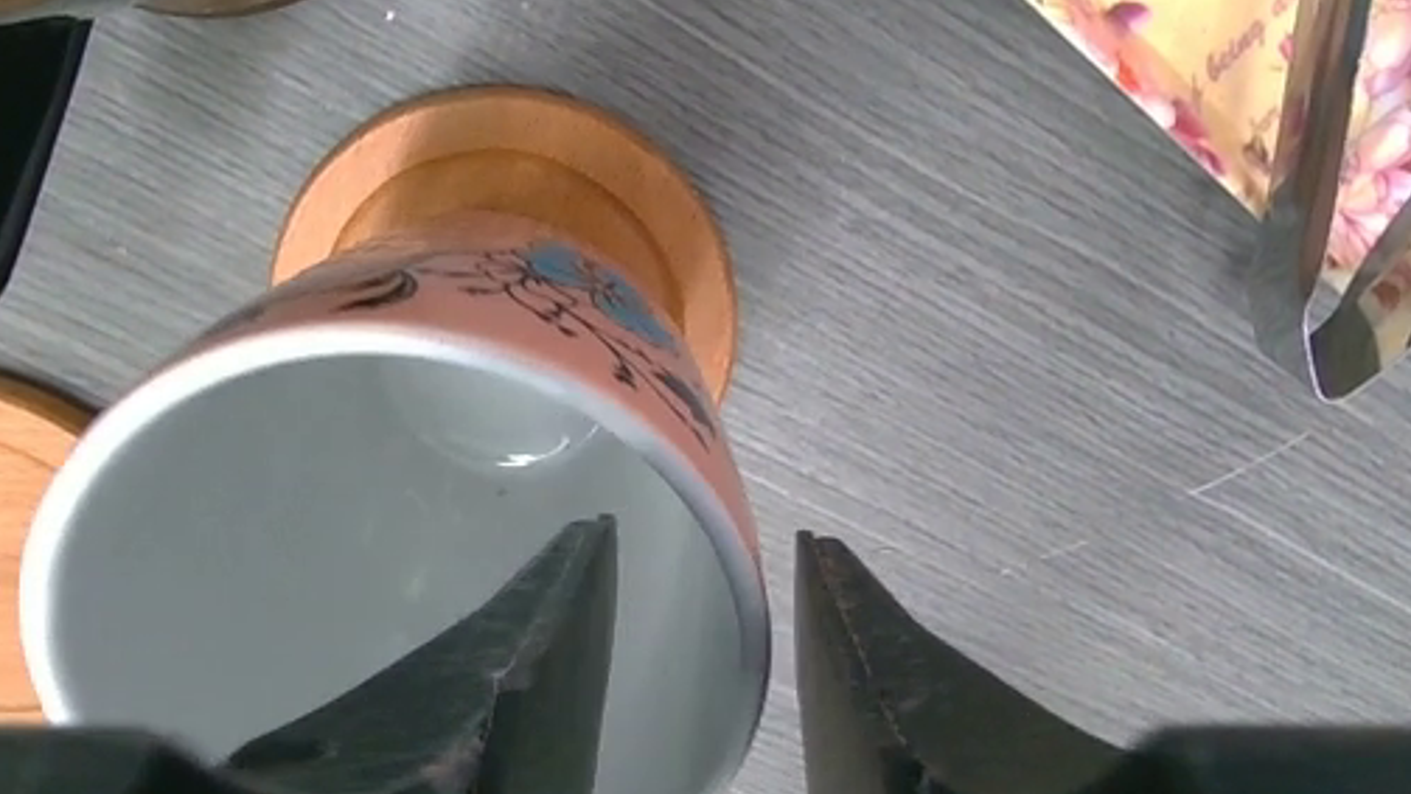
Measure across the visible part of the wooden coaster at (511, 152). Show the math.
Real size ≈ 7.8 cm
Opposite edges: (323, 163), (730, 272)
Size in the image = √((730 − 323)² + (272 − 163)²) = 421 px
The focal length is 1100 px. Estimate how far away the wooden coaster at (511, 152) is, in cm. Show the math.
Distance from the camera = focal length × real size ÷ size in the image = 1100 × 7.8 ÷ 421 = 20.4 cm
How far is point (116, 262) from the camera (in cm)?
21.1
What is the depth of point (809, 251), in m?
0.22
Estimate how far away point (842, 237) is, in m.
0.21
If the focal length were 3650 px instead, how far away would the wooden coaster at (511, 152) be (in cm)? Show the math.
Distance from the camera = focal length × real size ÷ size in the image = 3650 × 7.8 ÷ 421 = 67.6 cm
